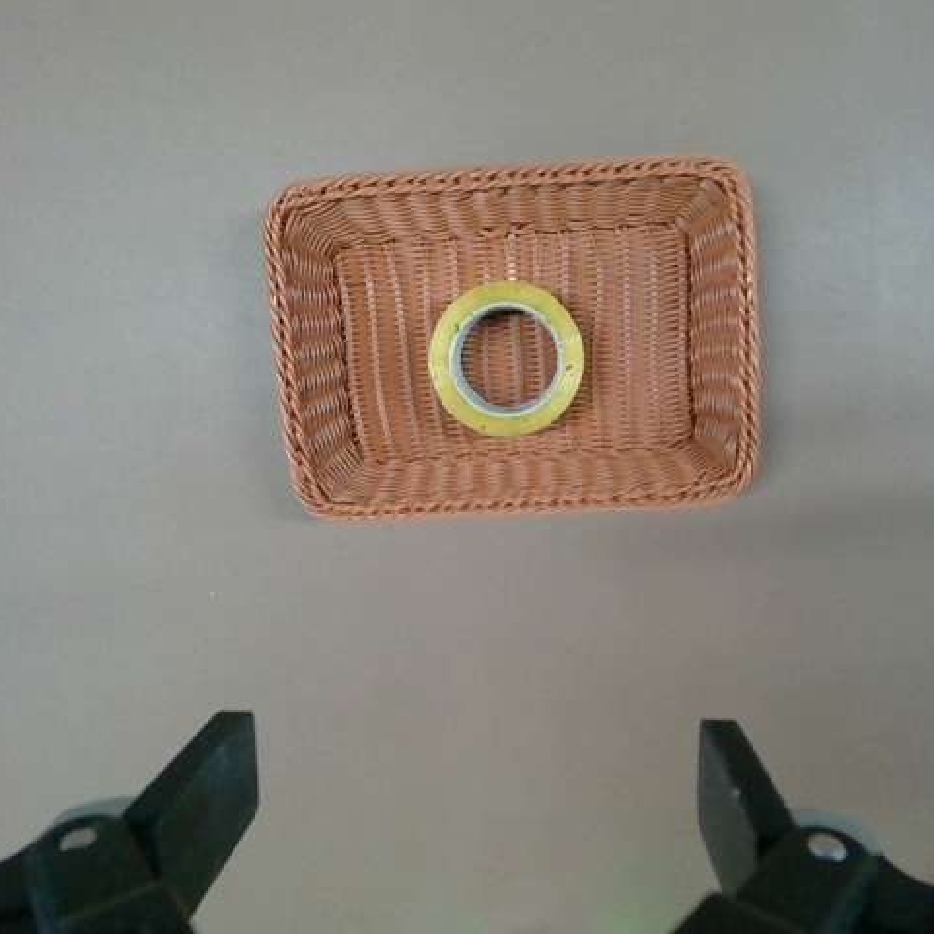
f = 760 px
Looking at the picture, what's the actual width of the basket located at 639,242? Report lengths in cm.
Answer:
24.1 centimetres
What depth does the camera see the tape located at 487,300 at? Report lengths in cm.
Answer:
53.9 centimetres
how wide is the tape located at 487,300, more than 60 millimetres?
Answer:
yes
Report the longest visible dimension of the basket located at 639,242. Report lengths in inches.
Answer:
13.5 inches
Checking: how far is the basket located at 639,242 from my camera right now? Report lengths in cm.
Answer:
57.8 centimetres
